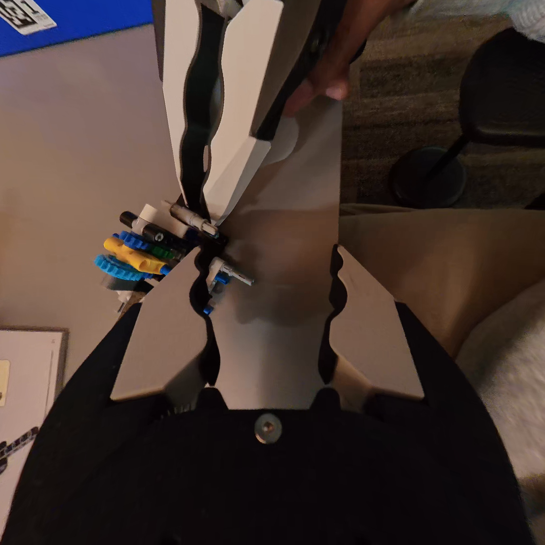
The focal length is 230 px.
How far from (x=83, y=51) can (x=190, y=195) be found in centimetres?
21.1

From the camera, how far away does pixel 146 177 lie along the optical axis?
18.5 centimetres

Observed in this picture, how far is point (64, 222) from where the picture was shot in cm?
19.3

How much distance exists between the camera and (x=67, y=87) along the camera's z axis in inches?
8.31

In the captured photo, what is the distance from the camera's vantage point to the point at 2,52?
0.741 ft

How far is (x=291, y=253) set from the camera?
0.516 ft

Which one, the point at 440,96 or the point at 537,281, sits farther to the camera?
the point at 440,96

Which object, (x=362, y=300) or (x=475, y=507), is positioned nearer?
(x=475, y=507)

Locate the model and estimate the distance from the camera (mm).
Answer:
(138, 259), 114 mm

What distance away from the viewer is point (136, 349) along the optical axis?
7.2cm

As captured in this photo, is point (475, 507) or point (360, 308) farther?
point (360, 308)

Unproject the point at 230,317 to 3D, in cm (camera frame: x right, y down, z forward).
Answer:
(-3.0, 3.1, 15.9)

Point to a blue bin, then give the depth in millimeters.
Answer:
[73, 17], 196 millimeters

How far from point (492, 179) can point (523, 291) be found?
0.913m

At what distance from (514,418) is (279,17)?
0.189 metres

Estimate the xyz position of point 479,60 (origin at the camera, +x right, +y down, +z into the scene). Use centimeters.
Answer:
(13.3, -13.6, 14.7)

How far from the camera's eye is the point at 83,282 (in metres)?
0.183

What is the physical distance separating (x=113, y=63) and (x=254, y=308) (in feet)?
0.832

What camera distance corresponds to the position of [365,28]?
0.099 m
